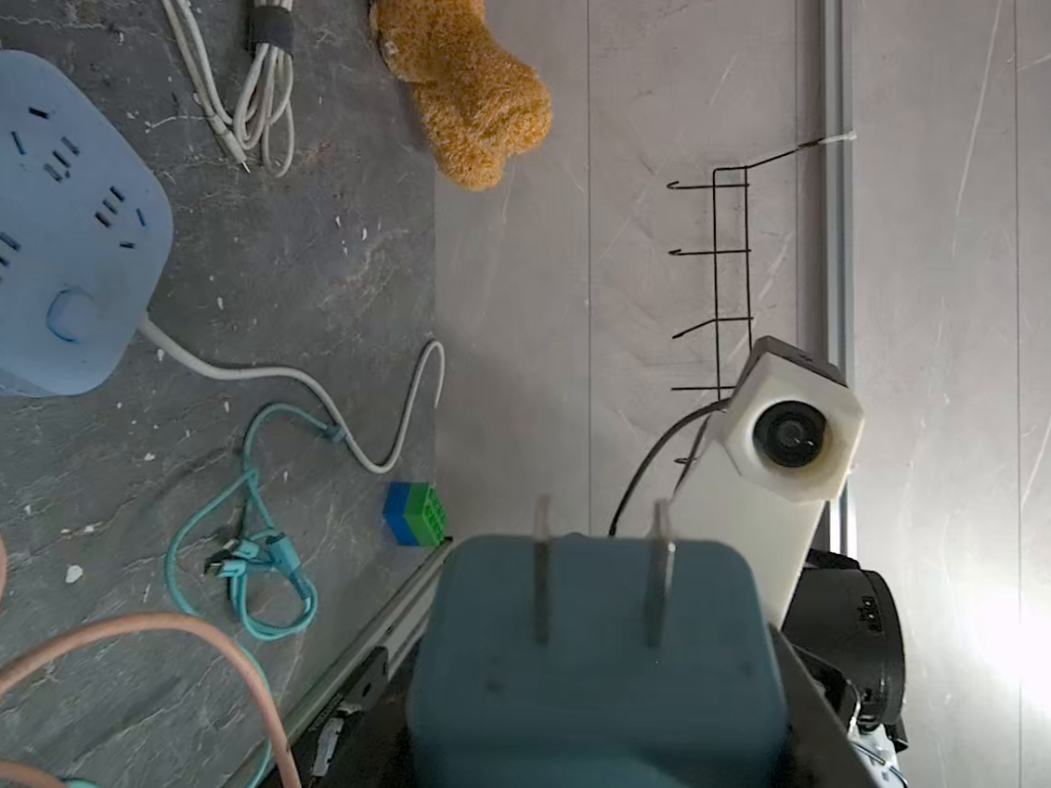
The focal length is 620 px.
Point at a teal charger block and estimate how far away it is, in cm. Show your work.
Position in the image: (595, 745)
Opposite edges: (408, 717), (787, 717)
Size in pixels = 787 - 408 = 379 px
True size ≈ 4.2 cm
Depth = focal length · true size / size in pixels = 620 · 4.2 / 379 = 6.9 cm
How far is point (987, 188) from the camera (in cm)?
71.4
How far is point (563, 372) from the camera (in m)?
0.77
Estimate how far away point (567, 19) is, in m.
0.76
